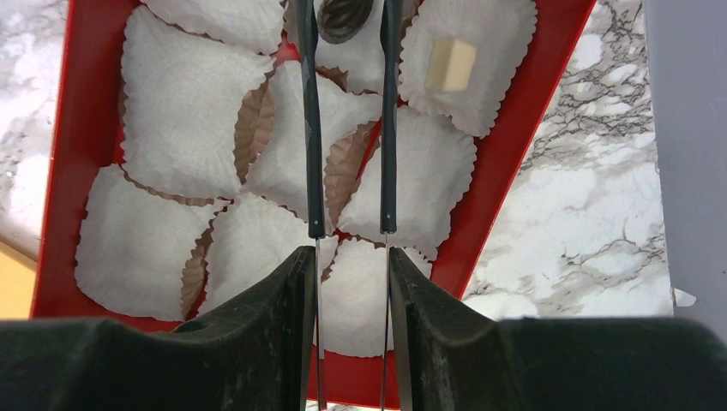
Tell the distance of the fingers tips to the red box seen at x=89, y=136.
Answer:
About 13.2 cm from the red box seen at x=89, y=136.
